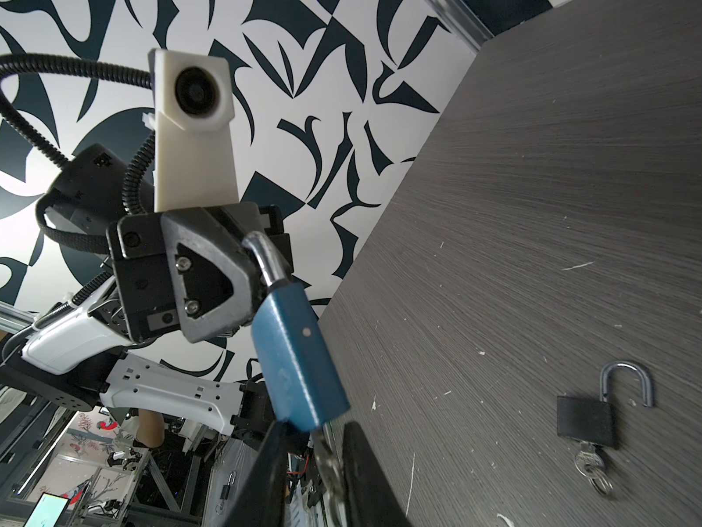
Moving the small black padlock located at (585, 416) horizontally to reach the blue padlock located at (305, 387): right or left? left
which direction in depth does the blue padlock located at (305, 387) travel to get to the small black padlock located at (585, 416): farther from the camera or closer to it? farther
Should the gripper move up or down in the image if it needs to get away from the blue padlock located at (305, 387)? down
